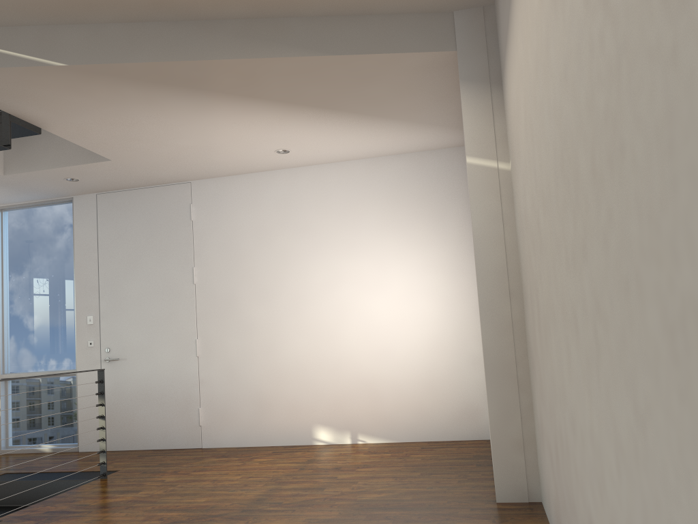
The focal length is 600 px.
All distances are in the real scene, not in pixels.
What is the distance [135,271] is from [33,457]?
5.66 ft

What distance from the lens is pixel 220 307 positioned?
16.2 ft

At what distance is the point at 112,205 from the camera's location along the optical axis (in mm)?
5209

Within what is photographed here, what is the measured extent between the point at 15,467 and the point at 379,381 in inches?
111

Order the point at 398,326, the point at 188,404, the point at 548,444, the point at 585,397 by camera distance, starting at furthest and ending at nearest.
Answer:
1. the point at 188,404
2. the point at 398,326
3. the point at 548,444
4. the point at 585,397

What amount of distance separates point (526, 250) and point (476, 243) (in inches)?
19.7

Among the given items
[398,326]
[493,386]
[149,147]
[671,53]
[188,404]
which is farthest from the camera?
[188,404]

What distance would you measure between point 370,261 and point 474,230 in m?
1.82

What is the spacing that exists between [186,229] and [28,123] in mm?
1566

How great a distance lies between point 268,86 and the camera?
3311 millimetres

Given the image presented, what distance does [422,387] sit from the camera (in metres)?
4.53

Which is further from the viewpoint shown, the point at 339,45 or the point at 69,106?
the point at 69,106

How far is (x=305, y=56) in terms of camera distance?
2.99 meters

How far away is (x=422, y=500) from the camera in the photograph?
9.62ft

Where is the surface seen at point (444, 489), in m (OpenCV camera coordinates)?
(0.49, 1.09, 3.11)

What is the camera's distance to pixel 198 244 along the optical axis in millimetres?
5012

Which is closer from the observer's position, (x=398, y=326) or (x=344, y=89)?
(x=344, y=89)

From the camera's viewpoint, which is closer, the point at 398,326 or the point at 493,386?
the point at 493,386

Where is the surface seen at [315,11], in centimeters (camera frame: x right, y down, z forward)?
(-17, -130, 296)

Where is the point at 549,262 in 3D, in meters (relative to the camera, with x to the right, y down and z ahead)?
(0.58, -0.04, 1.75)

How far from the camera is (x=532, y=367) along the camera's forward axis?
2.67 m

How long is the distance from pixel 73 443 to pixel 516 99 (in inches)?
184

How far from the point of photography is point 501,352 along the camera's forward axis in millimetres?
2862
